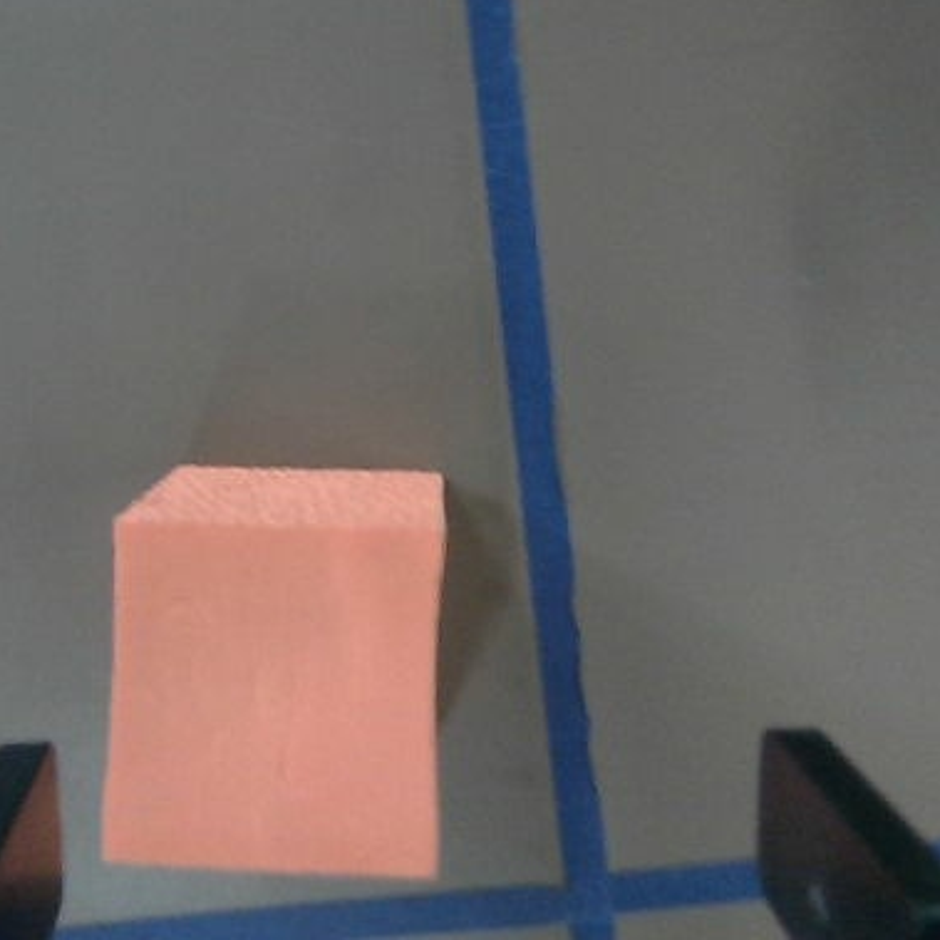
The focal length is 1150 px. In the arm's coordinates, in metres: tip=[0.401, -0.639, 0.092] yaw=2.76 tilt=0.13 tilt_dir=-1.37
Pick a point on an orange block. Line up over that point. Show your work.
Orange block: at (279, 591)
Where the gripper would land: (403, 689)
Error right in the picture ~ -0.021 m
Error up in the picture ~ 0.017 m
Picture right, in the arm's axes = (cos(yaw), sin(yaw)) = (cos(2.76), sin(2.76)) = (-0.928, 0.372)
Picture up, in the arm's axes = (-sin(yaw), cos(yaw)) = (-0.372, -0.928)
Move = error right * picture right + error up * picture up = -0.021 * (-0.928, 0.372) + 0.017 * (-0.372, -0.928) = (0.013, -0.024) m
Target = tip + move = (0.401, -0.639) + (0.013, -0.024) = (0.414, -0.663) m
Length of the move = sqrt(0.013**2 + (-0.024)**2) = 0.027 m
Already lined up (within 0.02 m)? 0.027 >= 0.02, so no
